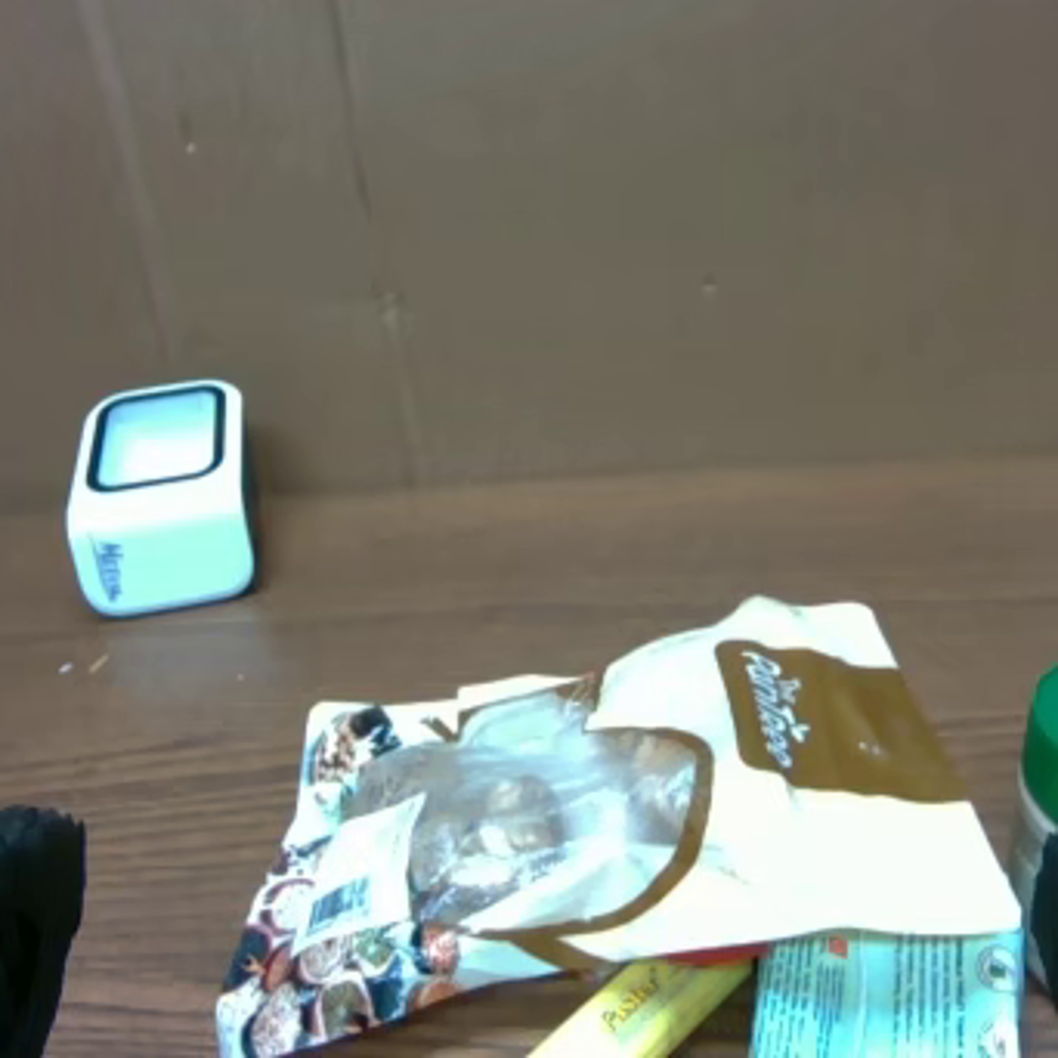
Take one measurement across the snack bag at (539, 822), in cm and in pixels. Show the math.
Physical size ≈ 21.2 cm
Edges: (275, 867), (943, 754)
Size in the image = √((943 − 275)² + (867 − 754)²) = 677 px
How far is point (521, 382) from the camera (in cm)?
61.8
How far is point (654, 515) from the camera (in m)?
0.579
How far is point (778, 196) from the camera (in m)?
0.557
